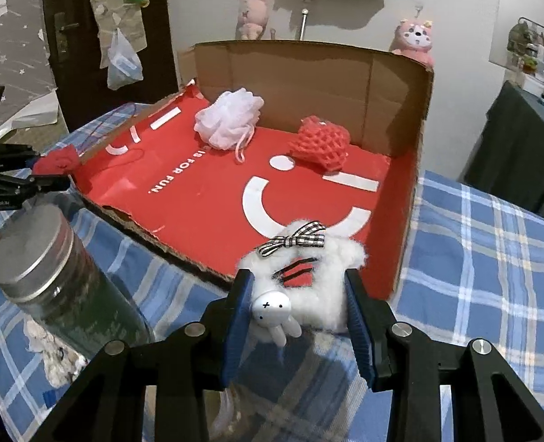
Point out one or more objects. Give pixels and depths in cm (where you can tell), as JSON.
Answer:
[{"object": "tall dark jar", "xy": [62, 279]}, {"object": "white fluffy charm", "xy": [321, 279], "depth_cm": 11.2}]

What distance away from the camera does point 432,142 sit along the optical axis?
1102 mm

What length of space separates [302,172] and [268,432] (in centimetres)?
27.3

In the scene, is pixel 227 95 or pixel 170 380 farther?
pixel 227 95

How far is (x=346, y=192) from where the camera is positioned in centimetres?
29.7

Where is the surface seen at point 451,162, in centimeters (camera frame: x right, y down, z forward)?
(86.9, -27.6, 111.1)

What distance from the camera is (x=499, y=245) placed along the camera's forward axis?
22.3 centimetres

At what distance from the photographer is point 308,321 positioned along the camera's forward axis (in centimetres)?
10.4

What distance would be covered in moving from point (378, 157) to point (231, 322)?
320 millimetres

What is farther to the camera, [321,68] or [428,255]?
[321,68]

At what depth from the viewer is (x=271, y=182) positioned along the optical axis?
31.3 centimetres

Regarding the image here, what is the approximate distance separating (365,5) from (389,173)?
1019mm

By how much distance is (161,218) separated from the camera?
0.915 ft

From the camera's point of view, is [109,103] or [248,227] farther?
[109,103]

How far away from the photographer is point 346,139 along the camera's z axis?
294 mm

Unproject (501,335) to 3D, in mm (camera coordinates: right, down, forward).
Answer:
(190, 102, 157)

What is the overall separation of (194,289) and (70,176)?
0.215 meters

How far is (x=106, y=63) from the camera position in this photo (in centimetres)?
106.5
